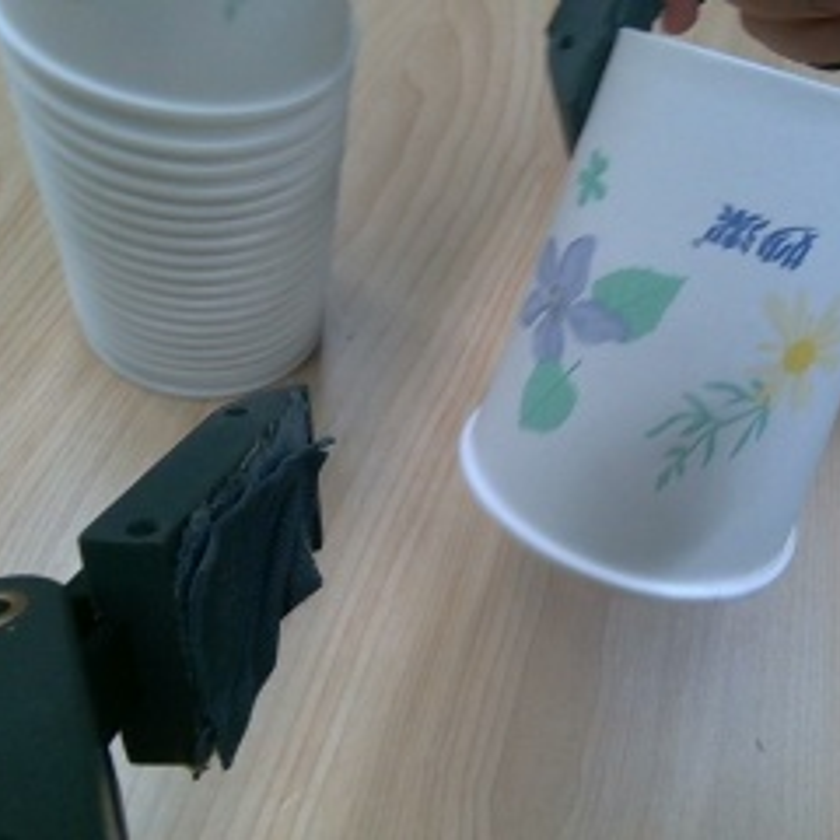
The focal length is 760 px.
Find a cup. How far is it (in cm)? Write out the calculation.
Pixel: (645, 432)
Opposite edges: (596, 579), (778, 72)
Size in pixels = √((778 − 596)² + (579 − 72)²) = 539 px
Real size ≈ 8.9 cm
Depth = focal length × real size / size in pixels = 760 × 8.9 / 539 = 12.5 cm
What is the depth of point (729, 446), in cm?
13.1
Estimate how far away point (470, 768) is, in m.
0.194
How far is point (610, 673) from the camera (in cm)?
21.7
